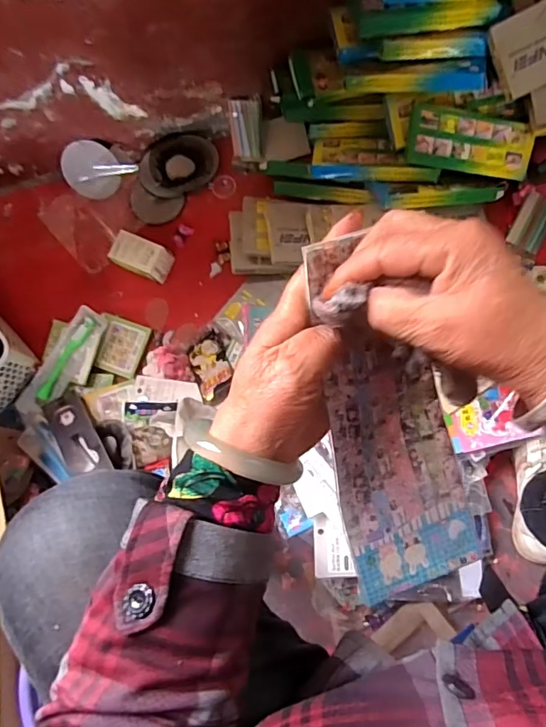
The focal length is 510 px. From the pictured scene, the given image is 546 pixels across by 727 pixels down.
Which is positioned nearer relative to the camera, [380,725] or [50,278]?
[380,725]

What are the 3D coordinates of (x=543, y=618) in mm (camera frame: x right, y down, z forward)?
(207, 195, 356)

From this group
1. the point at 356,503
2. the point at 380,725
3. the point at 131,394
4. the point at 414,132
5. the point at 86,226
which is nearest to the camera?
the point at 380,725

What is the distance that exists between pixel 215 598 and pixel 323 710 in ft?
0.27

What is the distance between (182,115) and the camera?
0.89 metres

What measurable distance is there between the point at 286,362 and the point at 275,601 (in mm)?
605

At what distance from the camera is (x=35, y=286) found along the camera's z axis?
39.72 inches

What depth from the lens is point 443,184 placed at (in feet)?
2.44

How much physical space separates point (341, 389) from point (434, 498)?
0.397 feet

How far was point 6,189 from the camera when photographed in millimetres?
990

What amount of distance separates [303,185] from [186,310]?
0.28 m

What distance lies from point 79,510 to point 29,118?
0.72m

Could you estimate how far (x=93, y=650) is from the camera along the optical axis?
10.79 inches

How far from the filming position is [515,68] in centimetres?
67.3

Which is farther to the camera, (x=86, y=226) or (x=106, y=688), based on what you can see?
(x=86, y=226)

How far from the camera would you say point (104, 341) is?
34.84 inches

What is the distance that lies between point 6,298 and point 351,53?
75.5cm

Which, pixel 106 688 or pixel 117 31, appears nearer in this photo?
pixel 106 688

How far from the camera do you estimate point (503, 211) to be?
794mm

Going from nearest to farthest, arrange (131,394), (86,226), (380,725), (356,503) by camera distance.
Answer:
(380,725) < (356,503) < (131,394) < (86,226)

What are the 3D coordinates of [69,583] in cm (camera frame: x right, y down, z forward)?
(-12.8, 14.1, 32.4)

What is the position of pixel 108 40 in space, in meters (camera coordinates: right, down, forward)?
(-0.214, -0.426, 0.750)

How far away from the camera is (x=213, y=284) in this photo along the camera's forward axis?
2.927ft
